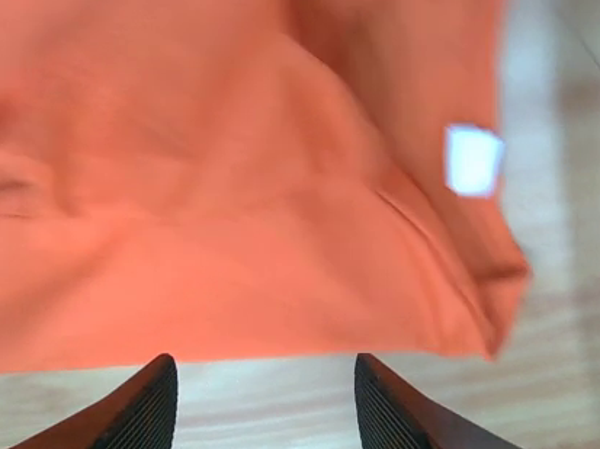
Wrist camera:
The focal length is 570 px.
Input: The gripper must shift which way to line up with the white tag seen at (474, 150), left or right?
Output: It's right for the white tag seen at (474, 150).
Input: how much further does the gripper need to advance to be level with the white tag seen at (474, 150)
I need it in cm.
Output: About 11.8 cm, forward only.
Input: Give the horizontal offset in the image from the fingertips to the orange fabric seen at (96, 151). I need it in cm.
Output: My estimate is 8.2 cm to the left.
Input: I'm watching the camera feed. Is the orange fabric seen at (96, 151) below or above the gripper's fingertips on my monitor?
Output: In the photo, the orange fabric seen at (96, 151) is above the gripper's fingertips.
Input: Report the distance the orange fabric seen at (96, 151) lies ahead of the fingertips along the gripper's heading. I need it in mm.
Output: It's 143 mm.
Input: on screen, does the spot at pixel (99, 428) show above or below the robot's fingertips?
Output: In the photo, the spot at pixel (99, 428) is below the robot's fingertips.
